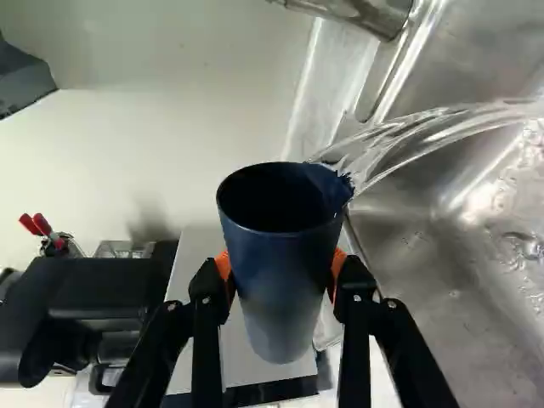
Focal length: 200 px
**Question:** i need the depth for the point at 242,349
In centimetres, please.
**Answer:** Approximately 37.1 centimetres.

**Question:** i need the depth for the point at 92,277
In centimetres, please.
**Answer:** Approximately 43.1 centimetres.

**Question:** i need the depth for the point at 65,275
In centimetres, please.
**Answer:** Approximately 42.3 centimetres.

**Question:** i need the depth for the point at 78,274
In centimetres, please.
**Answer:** Approximately 43.1 centimetres.

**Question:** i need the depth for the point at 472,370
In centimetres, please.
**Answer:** Approximately 20.1 centimetres.

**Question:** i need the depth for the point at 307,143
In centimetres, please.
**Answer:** Approximately 44.7 centimetres.

